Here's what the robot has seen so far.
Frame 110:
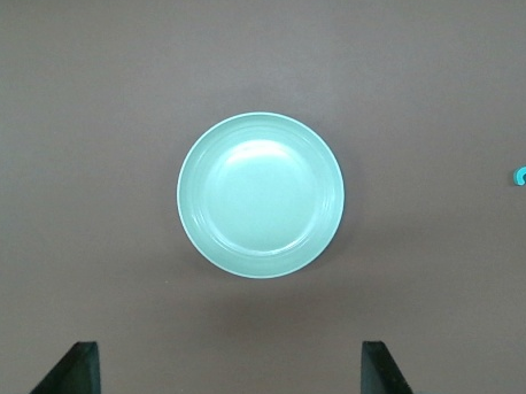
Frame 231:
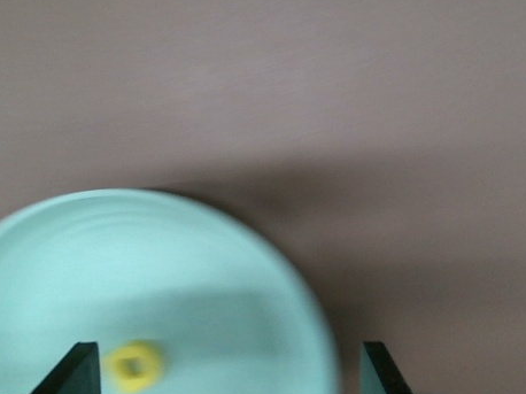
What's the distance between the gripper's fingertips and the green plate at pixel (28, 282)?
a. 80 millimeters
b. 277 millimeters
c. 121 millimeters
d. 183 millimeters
c
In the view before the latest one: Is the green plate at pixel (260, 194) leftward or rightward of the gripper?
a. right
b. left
a
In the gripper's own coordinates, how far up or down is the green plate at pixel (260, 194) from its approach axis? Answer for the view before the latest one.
up 15 millimeters
